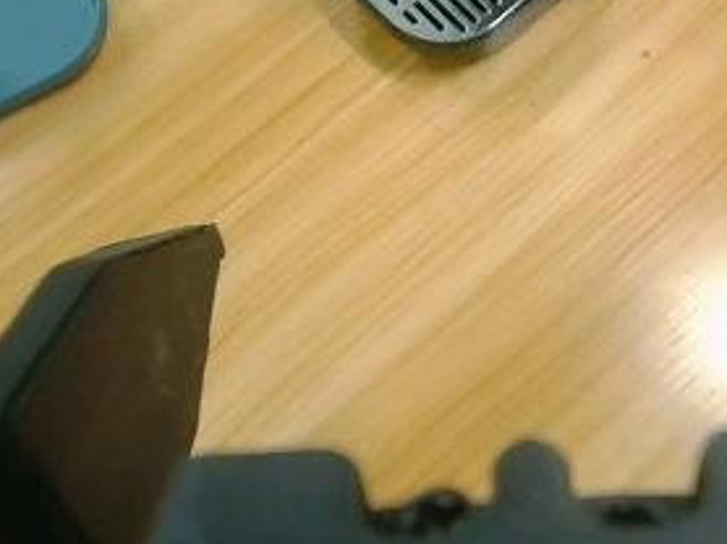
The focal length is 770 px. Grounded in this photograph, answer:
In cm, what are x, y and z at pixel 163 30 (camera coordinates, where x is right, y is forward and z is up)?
(-8.3, 35.6, 10.3)

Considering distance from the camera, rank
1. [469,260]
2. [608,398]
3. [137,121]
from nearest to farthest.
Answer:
[608,398], [469,260], [137,121]

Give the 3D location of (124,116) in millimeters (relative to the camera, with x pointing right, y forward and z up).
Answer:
(-97, 348, 64)

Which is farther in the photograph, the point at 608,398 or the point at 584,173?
the point at 584,173

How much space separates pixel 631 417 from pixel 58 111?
0.266 m

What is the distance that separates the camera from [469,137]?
326mm

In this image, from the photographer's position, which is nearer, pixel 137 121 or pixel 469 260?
pixel 469 260

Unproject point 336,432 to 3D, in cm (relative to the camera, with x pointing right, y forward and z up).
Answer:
(-1.0, 30.4, -6.2)

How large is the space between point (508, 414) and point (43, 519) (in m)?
0.230

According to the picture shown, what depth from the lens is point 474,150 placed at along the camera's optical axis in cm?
32.4

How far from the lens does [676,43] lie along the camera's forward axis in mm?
323

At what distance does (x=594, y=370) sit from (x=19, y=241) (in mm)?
235

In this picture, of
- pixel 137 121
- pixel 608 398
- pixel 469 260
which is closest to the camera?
pixel 608 398

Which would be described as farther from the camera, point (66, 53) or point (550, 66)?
point (66, 53)

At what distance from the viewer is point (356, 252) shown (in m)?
0.321

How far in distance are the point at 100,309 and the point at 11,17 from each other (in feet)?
1.016

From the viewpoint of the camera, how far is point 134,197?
1.113 feet

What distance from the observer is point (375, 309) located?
0.314m

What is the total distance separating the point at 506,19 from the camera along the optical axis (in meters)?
0.310

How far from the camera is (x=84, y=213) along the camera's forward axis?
34.0cm

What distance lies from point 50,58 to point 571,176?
8.78 inches

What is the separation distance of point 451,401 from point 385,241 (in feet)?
0.230

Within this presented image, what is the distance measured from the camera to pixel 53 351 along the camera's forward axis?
0.089m
